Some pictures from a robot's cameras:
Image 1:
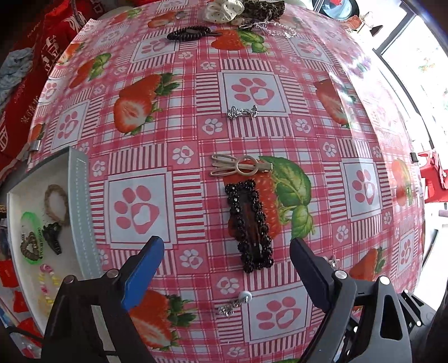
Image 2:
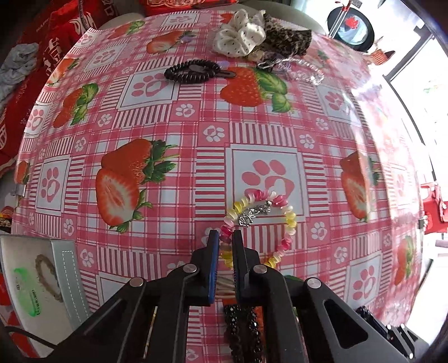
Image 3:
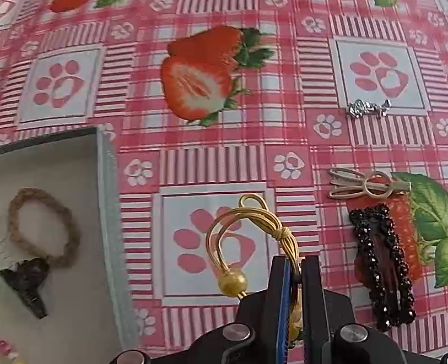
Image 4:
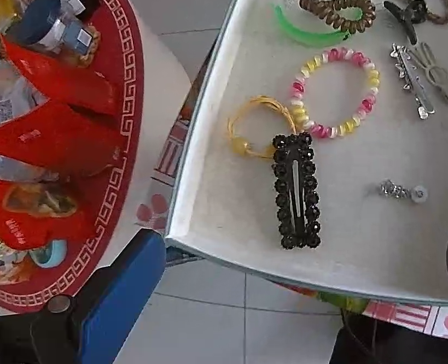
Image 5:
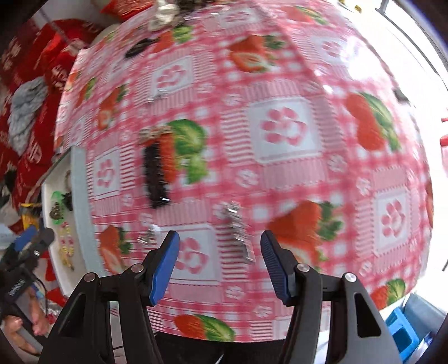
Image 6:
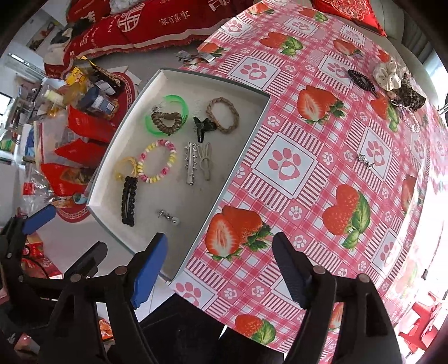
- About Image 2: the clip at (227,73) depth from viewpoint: 175 mm
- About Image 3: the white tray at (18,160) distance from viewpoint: 205 mm
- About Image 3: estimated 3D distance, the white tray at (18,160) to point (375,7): 314 mm
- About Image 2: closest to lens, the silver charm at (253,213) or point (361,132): The silver charm at (253,213)
